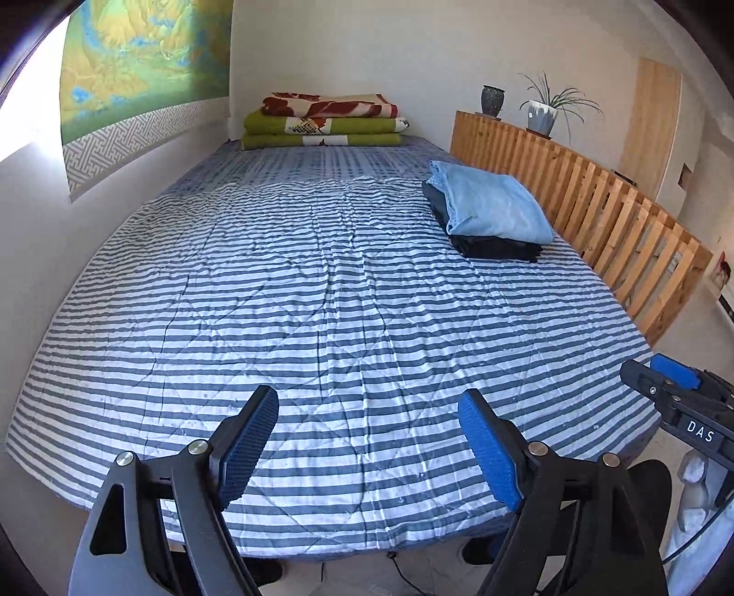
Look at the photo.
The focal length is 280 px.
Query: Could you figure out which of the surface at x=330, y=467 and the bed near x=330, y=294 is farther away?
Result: The bed near x=330, y=294, by depth.
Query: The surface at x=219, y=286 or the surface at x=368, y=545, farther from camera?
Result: The surface at x=219, y=286 is further.
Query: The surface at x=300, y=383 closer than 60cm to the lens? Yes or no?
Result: yes
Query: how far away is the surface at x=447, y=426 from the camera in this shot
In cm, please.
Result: The depth is 30.4cm.
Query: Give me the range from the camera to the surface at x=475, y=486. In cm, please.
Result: The surface at x=475, y=486 sits about 24.7cm away.
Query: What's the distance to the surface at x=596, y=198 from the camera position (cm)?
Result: Close to 55.1cm.
